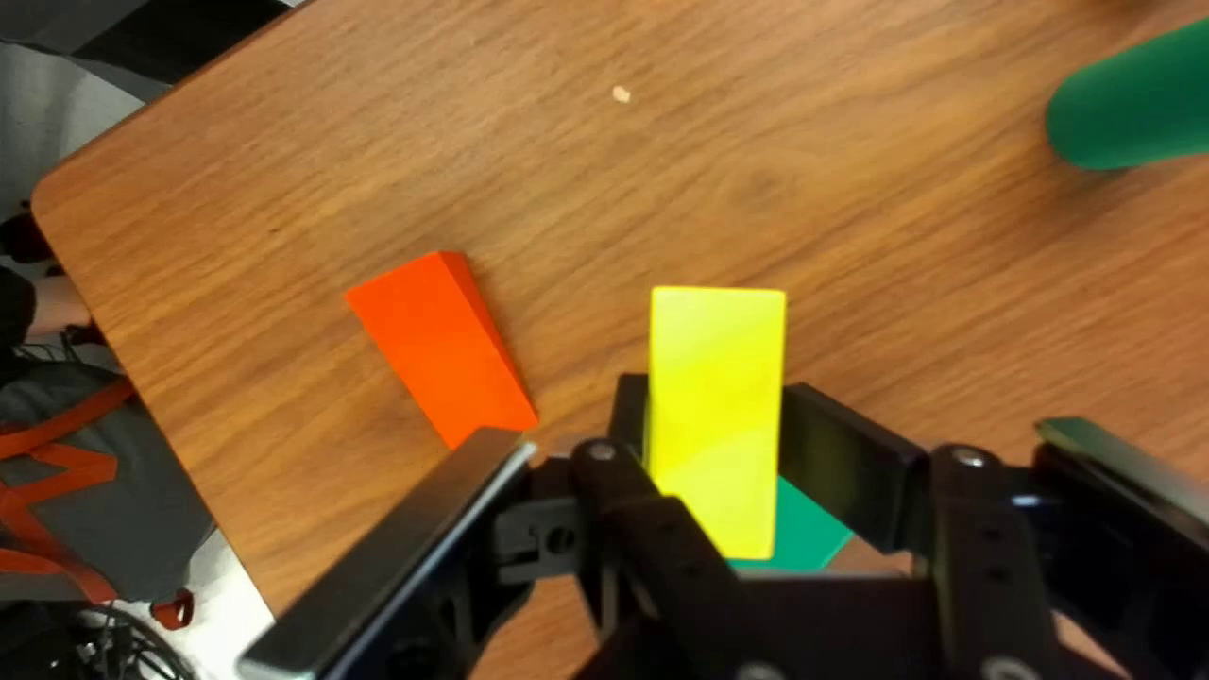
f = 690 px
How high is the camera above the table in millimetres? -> 213
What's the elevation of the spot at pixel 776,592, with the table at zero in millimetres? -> 127
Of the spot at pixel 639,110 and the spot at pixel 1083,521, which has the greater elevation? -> spot at pixel 1083,521
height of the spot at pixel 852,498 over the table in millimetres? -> 74
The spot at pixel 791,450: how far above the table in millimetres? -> 54
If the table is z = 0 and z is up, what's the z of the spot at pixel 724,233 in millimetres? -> 0
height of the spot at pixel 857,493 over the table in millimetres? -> 75
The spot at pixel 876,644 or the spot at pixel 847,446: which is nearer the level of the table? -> spot at pixel 847,446
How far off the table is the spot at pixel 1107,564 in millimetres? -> 105
